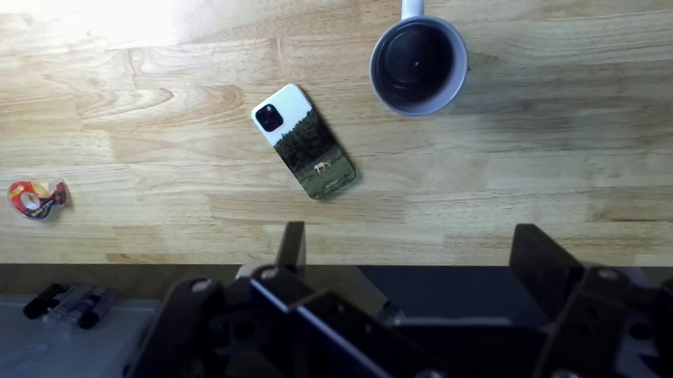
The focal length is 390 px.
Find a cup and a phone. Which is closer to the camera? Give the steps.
Cup: pixel (419, 55), depth ≈ 44.0 cm
Phone: pixel (288, 121), depth ≈ 49.0 cm
Compare the depths: 44.0 < 49.0
Closer: cup
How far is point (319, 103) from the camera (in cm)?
48.6
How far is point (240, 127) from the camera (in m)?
0.511
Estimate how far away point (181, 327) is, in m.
0.091
